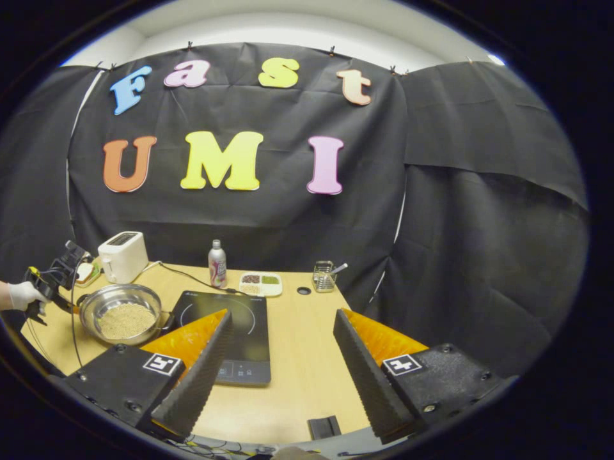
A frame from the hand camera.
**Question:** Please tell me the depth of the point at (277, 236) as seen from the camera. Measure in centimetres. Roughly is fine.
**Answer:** 99 cm

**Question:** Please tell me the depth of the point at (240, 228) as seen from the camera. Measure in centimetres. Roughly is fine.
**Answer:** 94 cm

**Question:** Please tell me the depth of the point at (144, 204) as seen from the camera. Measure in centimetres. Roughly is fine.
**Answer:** 75 cm

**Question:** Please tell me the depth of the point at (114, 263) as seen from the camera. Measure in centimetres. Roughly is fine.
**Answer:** 48 cm

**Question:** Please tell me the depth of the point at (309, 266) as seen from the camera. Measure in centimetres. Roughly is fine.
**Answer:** 107 cm

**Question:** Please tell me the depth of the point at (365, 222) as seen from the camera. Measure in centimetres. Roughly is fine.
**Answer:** 106 cm

